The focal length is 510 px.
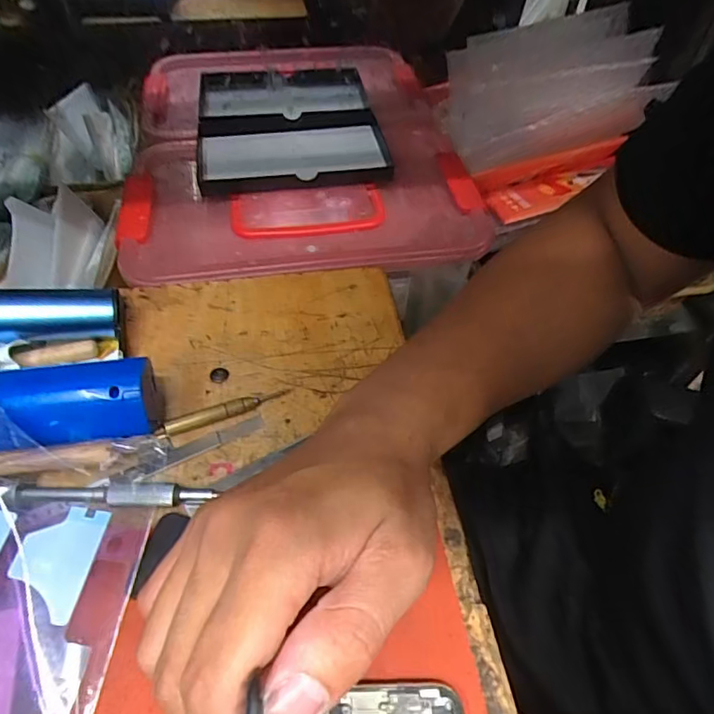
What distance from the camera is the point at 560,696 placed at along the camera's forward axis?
35.5 centimetres

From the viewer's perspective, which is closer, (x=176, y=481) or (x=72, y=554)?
(x=72, y=554)

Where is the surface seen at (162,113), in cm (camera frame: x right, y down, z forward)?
(-19.6, -24.4, 51.2)

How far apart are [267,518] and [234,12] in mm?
685

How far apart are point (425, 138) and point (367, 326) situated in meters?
0.296

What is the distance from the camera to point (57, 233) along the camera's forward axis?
0.454 m

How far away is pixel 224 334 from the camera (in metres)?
0.323

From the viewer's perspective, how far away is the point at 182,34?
21.11 inches

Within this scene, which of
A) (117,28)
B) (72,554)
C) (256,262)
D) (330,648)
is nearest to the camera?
(330,648)

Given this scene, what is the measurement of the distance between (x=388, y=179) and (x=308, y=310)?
7.58 inches

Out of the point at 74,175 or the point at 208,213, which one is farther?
the point at 74,175

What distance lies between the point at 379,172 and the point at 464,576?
34.7 cm

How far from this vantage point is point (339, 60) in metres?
0.610

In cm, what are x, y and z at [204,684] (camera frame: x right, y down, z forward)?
(-4.3, 9.3, 14.5)

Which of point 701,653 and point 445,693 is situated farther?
point 701,653

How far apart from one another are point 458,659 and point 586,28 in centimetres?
54.3

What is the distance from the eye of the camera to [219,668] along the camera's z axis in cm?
14.5

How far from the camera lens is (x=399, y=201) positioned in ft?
1.517

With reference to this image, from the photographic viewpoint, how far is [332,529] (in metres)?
0.168

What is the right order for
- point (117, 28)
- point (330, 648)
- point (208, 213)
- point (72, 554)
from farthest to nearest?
point (117, 28)
point (208, 213)
point (72, 554)
point (330, 648)

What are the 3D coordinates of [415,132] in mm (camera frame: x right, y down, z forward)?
(61, -232, 527)

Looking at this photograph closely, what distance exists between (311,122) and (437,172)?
0.132 metres

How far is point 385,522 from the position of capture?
0.582 ft
